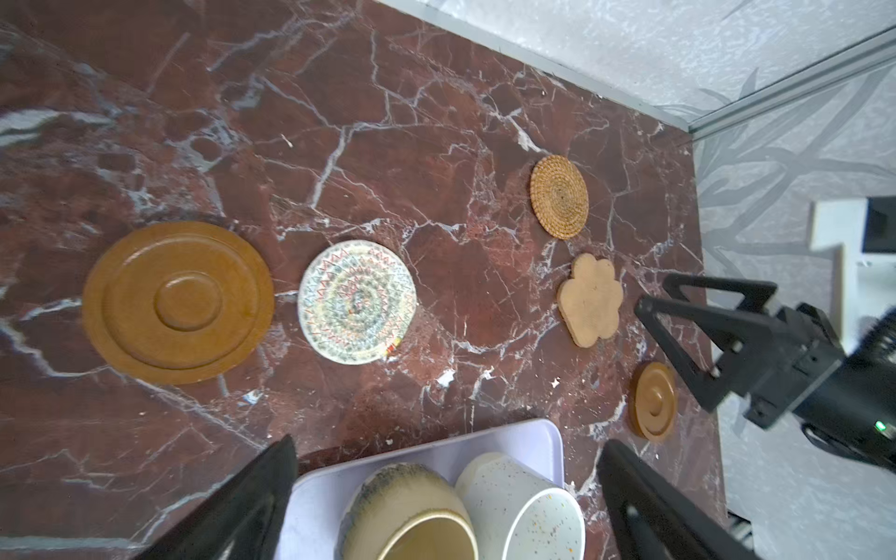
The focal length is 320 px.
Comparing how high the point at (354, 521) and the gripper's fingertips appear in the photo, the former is lower.
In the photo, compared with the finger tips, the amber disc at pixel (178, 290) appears higher.
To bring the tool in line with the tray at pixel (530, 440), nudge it right.
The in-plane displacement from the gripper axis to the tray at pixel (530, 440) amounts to 10.1 centimeters to the right and 23.5 centimeters down.
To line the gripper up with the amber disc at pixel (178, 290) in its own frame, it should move 19.1 centimeters to the left and 2.1 centimeters down.
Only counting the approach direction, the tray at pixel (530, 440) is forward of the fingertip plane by 18.8 centimeters.
